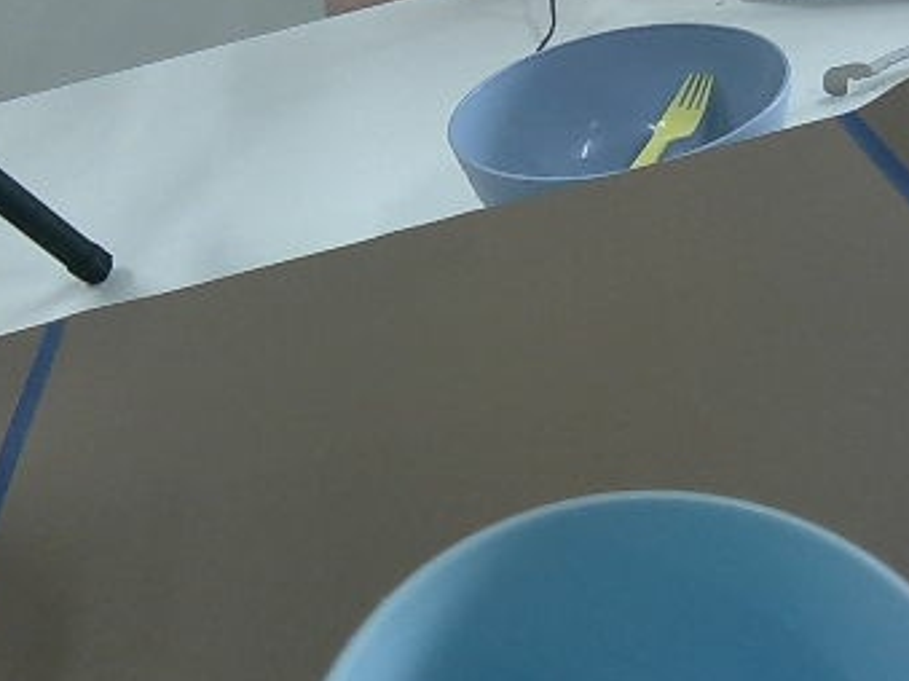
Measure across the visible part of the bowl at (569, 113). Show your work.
Actual size ≈ 19.5 cm
Edges: (450, 146), (784, 56)
Size in pixels = √((784 - 450)² + (146 - 56)²) = 346 px
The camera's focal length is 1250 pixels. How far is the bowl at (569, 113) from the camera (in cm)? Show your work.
Depth = focal length × actual size / size in pixels = 1250 × 19.5 / 346 = 70.4 cm
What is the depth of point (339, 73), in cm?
107.8
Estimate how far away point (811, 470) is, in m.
0.412
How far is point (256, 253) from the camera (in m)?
0.838
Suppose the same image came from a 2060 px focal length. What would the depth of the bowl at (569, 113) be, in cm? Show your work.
Depth = focal length × actual size / size in pixels = 2060 × 19.5 / 346 = 116.1 cm
